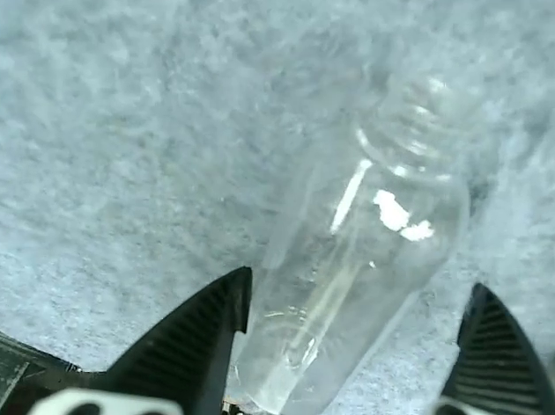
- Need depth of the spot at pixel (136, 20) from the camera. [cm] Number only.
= 9.5
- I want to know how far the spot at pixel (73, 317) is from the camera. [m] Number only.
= 0.187
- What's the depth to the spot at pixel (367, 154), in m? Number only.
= 0.108
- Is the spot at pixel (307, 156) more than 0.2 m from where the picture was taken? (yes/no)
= No.
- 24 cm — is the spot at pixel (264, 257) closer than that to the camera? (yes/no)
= Yes.
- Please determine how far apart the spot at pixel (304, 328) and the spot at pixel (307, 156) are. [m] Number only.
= 0.074
